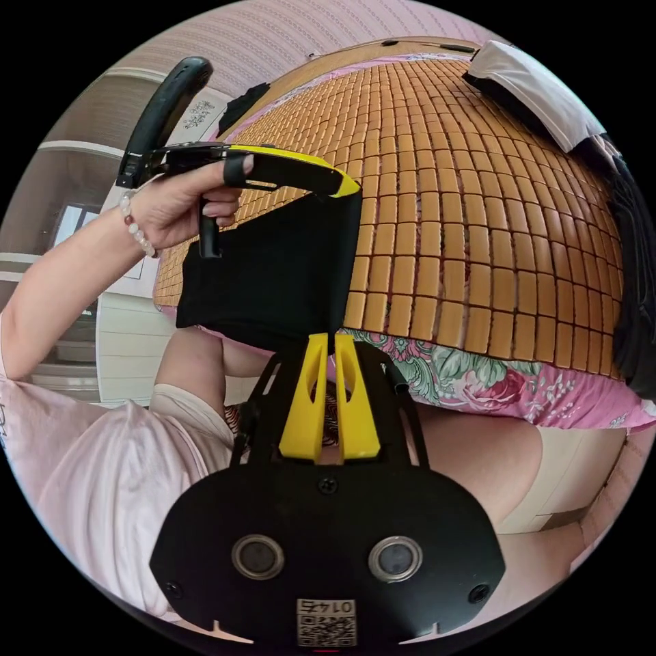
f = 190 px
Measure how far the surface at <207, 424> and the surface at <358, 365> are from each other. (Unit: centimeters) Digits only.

35.6

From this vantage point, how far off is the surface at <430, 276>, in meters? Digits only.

0.154

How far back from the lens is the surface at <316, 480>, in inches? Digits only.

1.8

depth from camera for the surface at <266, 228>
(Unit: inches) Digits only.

10.1

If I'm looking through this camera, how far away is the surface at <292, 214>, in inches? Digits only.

9.3

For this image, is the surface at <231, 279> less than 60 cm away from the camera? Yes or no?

yes

